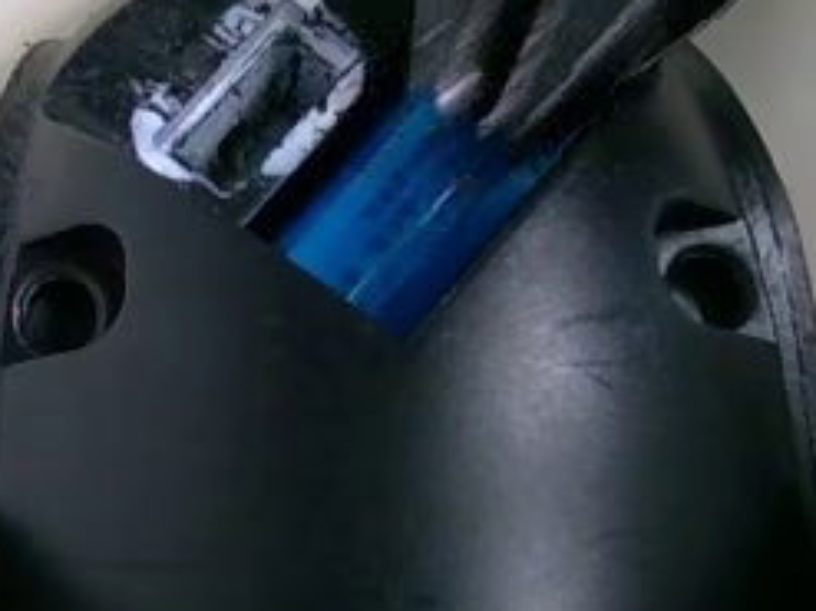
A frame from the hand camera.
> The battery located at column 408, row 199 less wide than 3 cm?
Yes.
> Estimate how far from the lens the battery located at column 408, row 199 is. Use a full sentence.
The camera depth at the battery located at column 408, row 199 is 8.2 cm.
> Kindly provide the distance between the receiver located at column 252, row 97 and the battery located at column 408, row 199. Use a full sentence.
Going straight from the receiver located at column 252, row 97 to the battery located at column 408, row 199 covers 1.3 cm.
